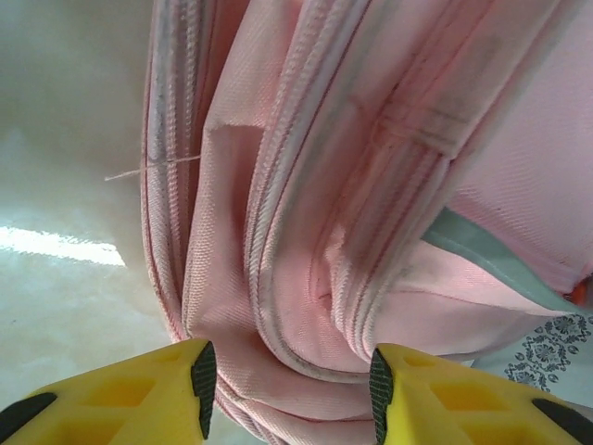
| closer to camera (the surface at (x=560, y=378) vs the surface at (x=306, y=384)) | the surface at (x=306, y=384) |
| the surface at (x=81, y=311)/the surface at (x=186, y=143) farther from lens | the surface at (x=81, y=311) |
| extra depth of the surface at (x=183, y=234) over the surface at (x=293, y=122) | 1 in |
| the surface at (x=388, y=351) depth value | 3 in |
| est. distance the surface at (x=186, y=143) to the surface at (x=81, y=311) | 3 in |
